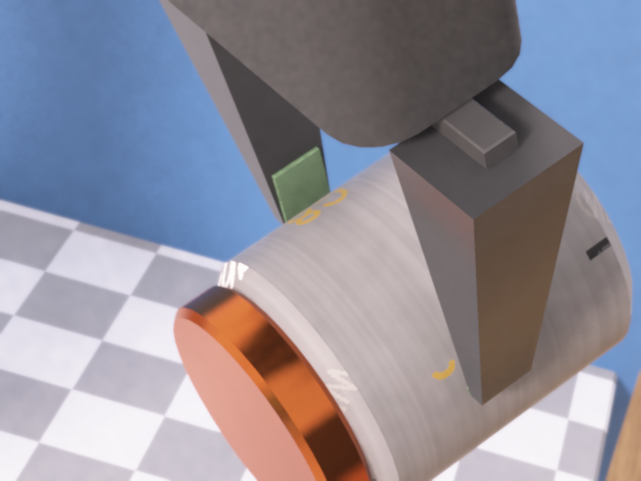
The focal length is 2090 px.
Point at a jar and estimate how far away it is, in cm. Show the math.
Pixel: (374, 341)
Endpoints: (327, 194), (490, 436)
Size in pixels = √((490 − 327)² + (436 − 194)²) = 292 px
Physical size ≈ 8.0 cm
Depth = focal length × physical size ÷ size in pixels = 2090 × 8.0 ÷ 292 = 57.3 cm
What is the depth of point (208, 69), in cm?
55.9
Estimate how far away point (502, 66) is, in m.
0.469
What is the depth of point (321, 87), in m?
0.456
